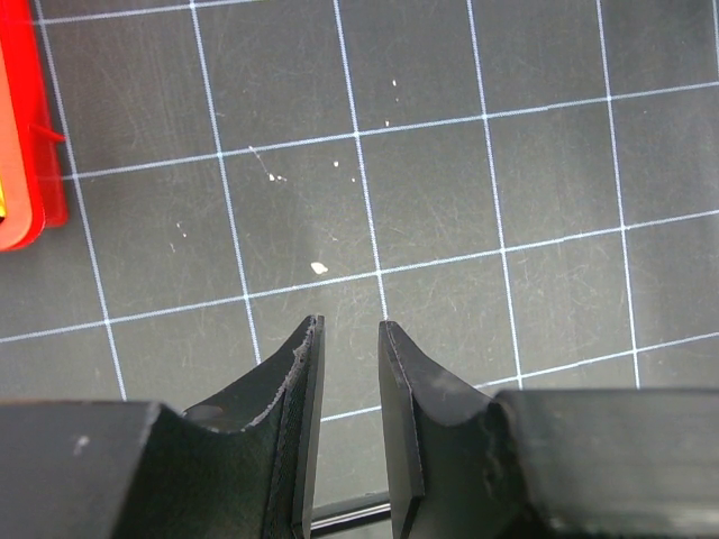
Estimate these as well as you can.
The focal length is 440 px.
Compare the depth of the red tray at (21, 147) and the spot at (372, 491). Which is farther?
the spot at (372, 491)
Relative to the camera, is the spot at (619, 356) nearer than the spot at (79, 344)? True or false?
false
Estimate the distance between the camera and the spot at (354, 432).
about 35.9 centimeters
